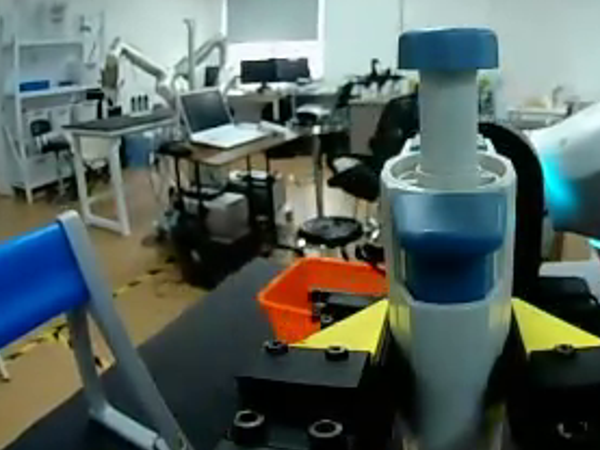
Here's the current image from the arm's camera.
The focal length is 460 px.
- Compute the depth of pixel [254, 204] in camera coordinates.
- I'd say 2997 millimeters.
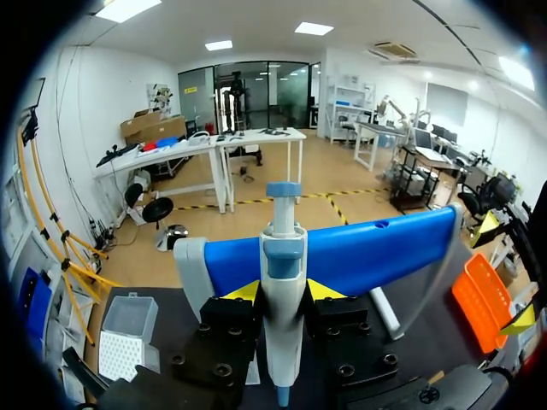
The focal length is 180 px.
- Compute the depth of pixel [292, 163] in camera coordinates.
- I'd say 2924 millimeters.
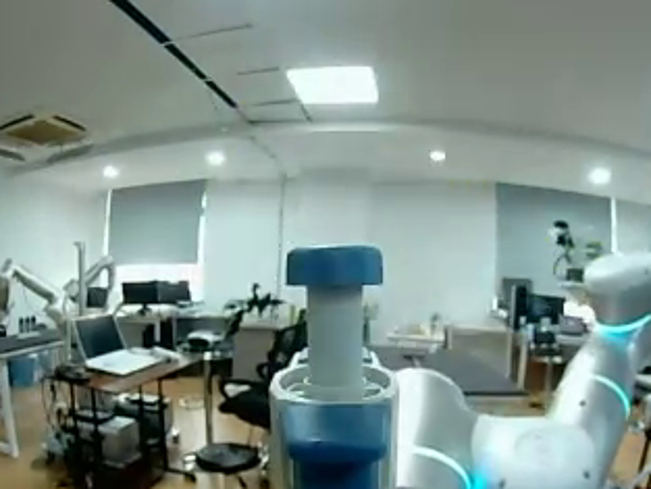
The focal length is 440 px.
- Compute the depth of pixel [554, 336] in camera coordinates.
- I'd say 4255 millimeters.
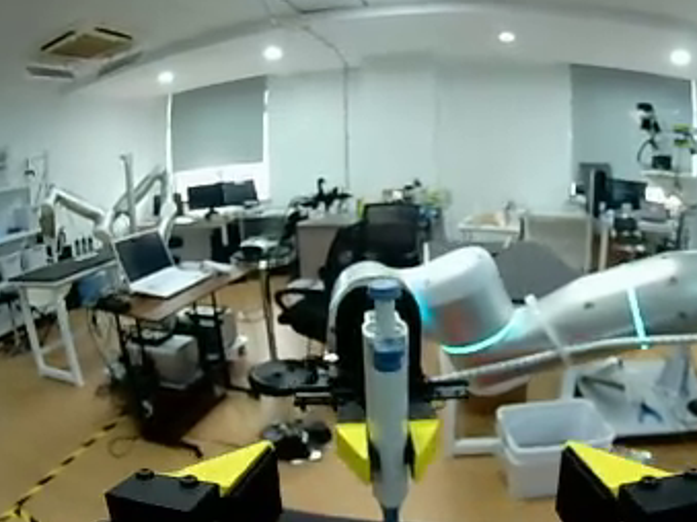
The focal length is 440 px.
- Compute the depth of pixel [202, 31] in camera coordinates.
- I'd say 3504 millimeters.
